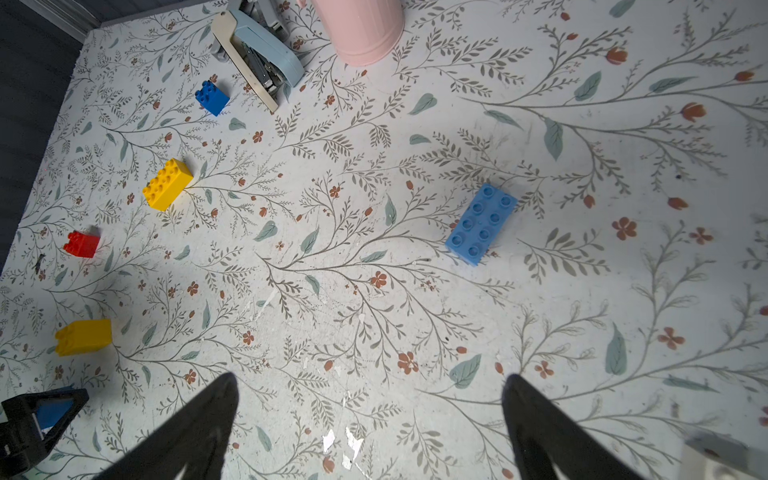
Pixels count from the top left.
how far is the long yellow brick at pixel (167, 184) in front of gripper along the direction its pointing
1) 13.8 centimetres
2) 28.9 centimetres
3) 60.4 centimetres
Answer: 2
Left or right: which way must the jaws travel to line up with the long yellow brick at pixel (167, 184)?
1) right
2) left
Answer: 2
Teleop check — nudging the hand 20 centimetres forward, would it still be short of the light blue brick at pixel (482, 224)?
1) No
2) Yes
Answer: 1
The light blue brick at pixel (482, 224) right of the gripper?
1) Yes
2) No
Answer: 1
